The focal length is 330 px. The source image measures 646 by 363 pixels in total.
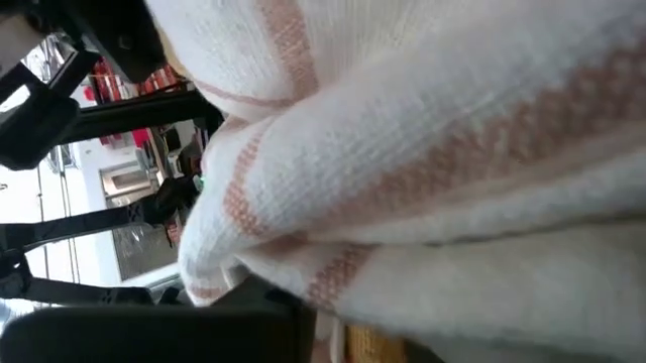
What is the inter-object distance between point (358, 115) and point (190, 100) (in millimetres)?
473

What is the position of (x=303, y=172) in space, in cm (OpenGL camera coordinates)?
(-0.4, 0.2, -6.8)

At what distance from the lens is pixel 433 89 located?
6.1 cm

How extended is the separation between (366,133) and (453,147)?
17mm

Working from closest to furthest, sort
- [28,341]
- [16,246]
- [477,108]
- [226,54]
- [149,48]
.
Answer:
[28,341]
[477,108]
[226,54]
[149,48]
[16,246]

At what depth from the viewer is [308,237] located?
2.94 inches

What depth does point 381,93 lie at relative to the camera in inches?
2.53

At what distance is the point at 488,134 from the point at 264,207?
4.6cm

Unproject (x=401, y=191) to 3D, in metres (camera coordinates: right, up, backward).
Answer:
(0.017, -0.002, -0.068)

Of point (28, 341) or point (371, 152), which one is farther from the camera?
point (371, 152)

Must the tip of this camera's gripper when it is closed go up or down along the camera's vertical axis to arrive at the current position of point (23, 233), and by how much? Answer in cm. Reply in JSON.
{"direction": "down", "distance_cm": 6.7}

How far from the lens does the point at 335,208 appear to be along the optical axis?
69 mm

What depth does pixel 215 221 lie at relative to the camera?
7.5cm

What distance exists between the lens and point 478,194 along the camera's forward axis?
66 millimetres

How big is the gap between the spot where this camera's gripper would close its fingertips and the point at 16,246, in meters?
0.66

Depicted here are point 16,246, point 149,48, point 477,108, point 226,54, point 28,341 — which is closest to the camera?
point 28,341

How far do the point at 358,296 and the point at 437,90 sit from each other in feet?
0.14

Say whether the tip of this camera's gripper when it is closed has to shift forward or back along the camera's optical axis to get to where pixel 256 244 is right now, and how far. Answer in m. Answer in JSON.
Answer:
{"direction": "back", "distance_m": 0.034}

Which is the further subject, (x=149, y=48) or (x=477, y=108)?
(x=149, y=48)

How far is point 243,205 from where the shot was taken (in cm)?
7.1

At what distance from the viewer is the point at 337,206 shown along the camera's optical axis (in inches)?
2.72

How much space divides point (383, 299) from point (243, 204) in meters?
0.04

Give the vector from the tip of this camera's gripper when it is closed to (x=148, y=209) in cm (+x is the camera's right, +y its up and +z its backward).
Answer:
(-32.1, -3.1, -47.5)

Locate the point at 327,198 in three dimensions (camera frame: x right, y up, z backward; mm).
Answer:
(1, -3, -68)

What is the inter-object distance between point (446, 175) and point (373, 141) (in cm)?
1.6

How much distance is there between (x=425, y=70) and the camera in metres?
0.06
